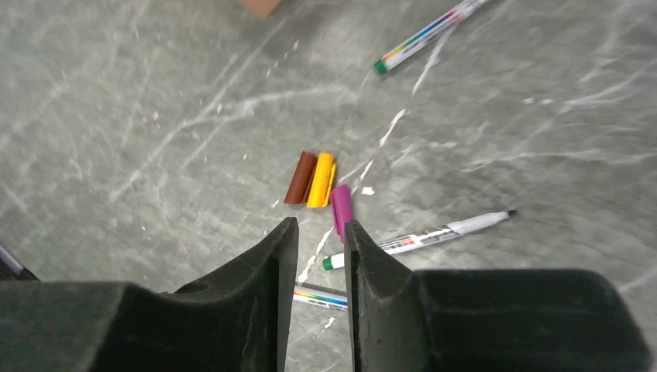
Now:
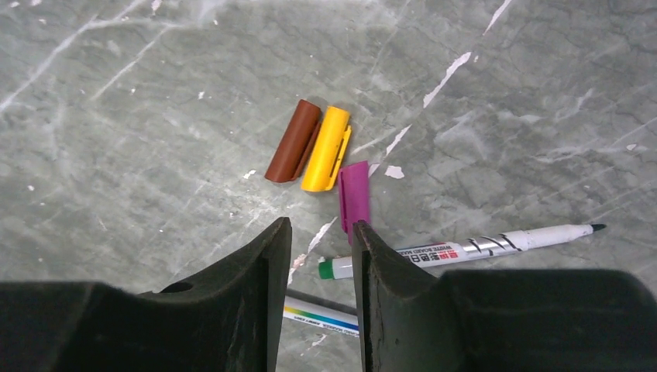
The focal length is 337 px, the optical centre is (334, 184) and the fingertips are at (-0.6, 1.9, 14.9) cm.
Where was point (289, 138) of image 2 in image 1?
[297, 175]
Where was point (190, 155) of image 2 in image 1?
[238, 195]
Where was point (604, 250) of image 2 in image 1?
[525, 230]
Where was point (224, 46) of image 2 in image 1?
[257, 126]
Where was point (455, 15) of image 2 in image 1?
[391, 89]
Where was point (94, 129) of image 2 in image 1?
[182, 185]
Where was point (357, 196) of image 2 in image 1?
[343, 208]
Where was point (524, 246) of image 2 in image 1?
[461, 231]
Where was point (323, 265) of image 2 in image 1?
[325, 261]
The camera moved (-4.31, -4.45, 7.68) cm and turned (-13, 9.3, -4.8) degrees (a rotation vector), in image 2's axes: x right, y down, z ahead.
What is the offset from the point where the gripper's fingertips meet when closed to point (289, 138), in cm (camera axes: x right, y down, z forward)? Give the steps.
Match in image 1: (297, 175)
Lens distortion: small
Without the rotation = (297, 175) rotated by (13, -9.3, 4.8) degrees = (242, 89)
Shift in y = 89 − 138 = -49 px
Pixels from centre = 89 − 184 = -95 px
Depth = (focal length × move down − pixels from centre × move ahead) ÷ shift = (337 × (-4.45) − (-95) × 7.68) ÷ (-49) = (-1499.65 − (-729.6)) ÷ (-49) = -770.05 ÷ (-49) = 15.7 cm
Right of the camera = (x − centre x) × depth ÷ focal length = (289 − 334) × 15.7 ÷ 337 = -2.1 cm
Down from the camera = (y − centre y) × depth ÷ focal length = (138 − 184) × 15.7 ÷ 337 = -2.1 cm
From the fingertips = (right, down, depth) − fingertips = (-2.1, -2.1, 15.7) − (-0.6, 1.9, 14.9) = (-1.5, -4.0, 0.8) cm
Is that point where the fingertips would close? no
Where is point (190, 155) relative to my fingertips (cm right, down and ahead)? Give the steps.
Match in image 1: (238, 195)
Lens distortion: small
Without the rotation = (238, 195) rotated by (13, -9.3, 4.8) degrees = (175, 104)
Shift in y = 104 − 155 = -51 px
Pixels from centre = 104 − 184 = -80 px
Depth = (focal length × move down − pixels from centre × move ahead) ÷ shift = (337 × (-4.45) − (-80) × 7.68) ÷ (-51) = (-1499.65 − (-614.4)) ÷ (-51) = -885.25 ÷ (-51) = 17.4 cm
Right of the camera = (x − centre x) × depth ÷ focal length = (190 − 334) × 17.4 ÷ 337 = -7.4 cm
Down from the camera = (y − centre y) × depth ÷ focal length = (155 − 184) × 17.4 ÷ 337 = -1.5 cm
From the fingertips = (right, down, depth) − fingertips = (-7.4, -1.5, 17.4) − (-0.6, 1.9, 14.9) = (-6.8, -3.4, 2.5) cm
Is that point where the fingertips would close? no
